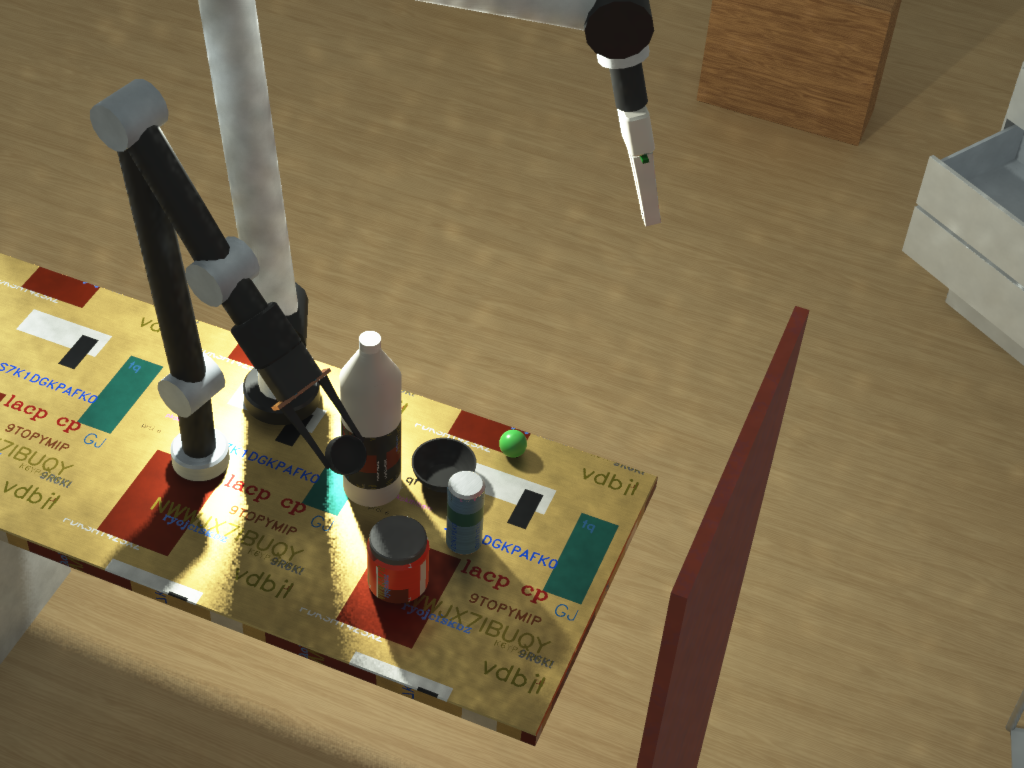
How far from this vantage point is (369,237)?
429.2 cm

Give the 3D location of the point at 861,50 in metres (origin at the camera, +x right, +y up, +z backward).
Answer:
(0.921, 0.879, -4.442)

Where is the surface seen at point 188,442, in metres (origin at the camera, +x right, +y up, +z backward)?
(-0.479, -0.087, -2.496)

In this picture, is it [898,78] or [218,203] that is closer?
[218,203]

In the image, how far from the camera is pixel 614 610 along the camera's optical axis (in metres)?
3.52

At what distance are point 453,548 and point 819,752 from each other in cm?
120.3

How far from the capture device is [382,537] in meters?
2.35

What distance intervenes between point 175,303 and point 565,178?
2.31 m

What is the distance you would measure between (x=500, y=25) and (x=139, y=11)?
3.464 ft

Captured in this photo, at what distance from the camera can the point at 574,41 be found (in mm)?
4929

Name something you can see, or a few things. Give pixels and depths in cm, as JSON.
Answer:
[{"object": "ball", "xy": [513, 443], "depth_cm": 256.8}, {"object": "bottle", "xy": [373, 421], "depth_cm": 238.0}]

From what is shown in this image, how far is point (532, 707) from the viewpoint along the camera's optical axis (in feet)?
7.51

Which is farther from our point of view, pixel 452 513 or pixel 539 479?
pixel 539 479

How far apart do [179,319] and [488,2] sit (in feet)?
2.00

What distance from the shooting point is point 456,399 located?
3.92 meters

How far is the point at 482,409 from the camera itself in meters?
3.90

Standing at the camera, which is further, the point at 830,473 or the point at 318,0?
the point at 318,0

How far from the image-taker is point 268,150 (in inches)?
89.54
